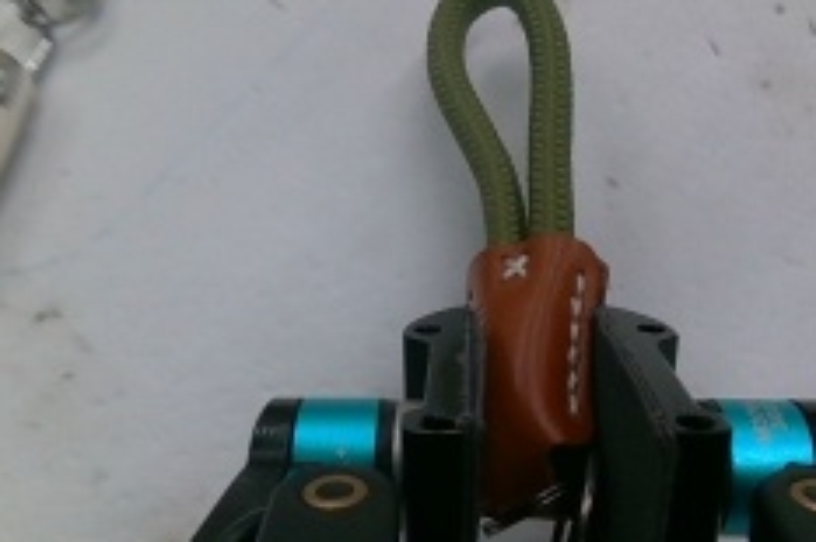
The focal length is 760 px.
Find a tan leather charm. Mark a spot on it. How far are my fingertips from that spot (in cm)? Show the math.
Where the fingertips would meet: at (528, 378), depth ≈ 11.2 cm
Tan leather charm: at (537, 277), depth ≈ 9.5 cm
Forward = object depth − fingertip depth = 9.5 − 11.2 = -1.7 cm
Right of the fingertips ≈ 0.0 cm
Down from the fingertips ≈ -1.4 cm
Distance = √(forward² + right² + down²) = √((-1.7)² + 0.0² + (-1.4)²) = 2.2 cm
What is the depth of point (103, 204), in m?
0.153
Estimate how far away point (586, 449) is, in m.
0.090
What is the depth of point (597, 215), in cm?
14.1
